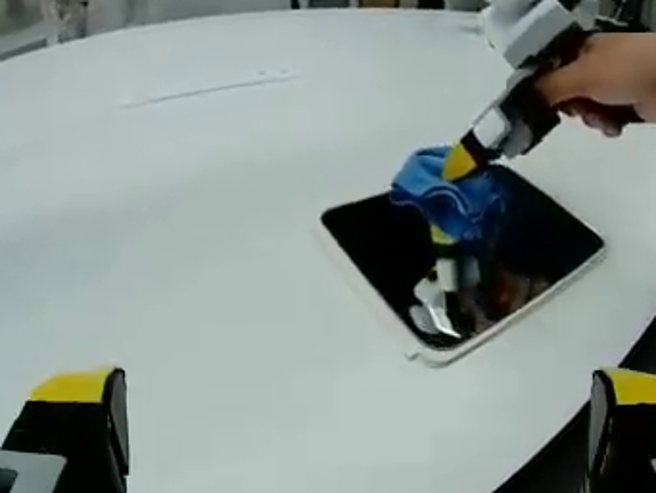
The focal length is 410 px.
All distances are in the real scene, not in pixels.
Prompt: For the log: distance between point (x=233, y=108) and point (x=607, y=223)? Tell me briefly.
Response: Around 48.6cm, point to point.

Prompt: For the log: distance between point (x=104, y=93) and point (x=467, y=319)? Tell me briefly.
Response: Around 64.2cm, point to point.

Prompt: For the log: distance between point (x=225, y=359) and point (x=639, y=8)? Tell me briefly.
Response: Around 221.8cm, point to point.

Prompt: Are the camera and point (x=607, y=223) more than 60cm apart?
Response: no

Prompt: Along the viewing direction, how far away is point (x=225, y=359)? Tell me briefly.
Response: Point (x=225, y=359) sits about 24.1cm away.

